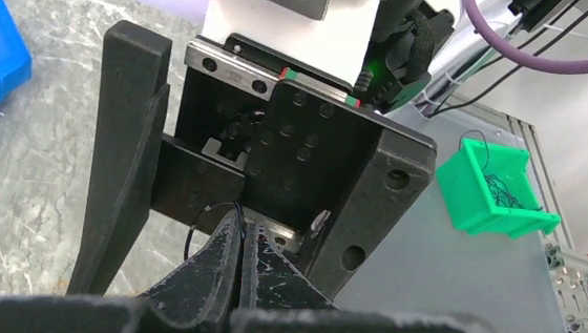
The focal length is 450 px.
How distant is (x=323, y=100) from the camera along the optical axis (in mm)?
151

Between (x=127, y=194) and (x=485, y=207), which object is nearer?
(x=127, y=194)

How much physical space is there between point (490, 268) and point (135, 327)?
71.4cm

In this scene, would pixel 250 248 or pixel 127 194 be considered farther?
pixel 127 194

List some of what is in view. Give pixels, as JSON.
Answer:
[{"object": "green bin", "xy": [494, 183]}]

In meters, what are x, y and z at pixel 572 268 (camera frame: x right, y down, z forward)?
(0.436, 0.160, 0.731)

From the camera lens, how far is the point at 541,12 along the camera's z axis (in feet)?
1.45

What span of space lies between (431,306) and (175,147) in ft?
1.64

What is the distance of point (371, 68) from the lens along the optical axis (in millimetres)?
269

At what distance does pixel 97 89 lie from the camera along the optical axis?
21.04 inches

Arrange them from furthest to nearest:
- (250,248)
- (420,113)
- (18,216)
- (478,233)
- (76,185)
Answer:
(420,113)
(478,233)
(76,185)
(18,216)
(250,248)

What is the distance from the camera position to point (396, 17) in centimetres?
21.2

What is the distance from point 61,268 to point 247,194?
318 mm

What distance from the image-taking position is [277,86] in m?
0.15

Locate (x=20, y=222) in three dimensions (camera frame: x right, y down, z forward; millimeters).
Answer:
(-263, 53, 417)

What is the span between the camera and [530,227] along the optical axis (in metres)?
0.69

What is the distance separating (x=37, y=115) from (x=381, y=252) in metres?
0.44

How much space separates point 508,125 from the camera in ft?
3.03
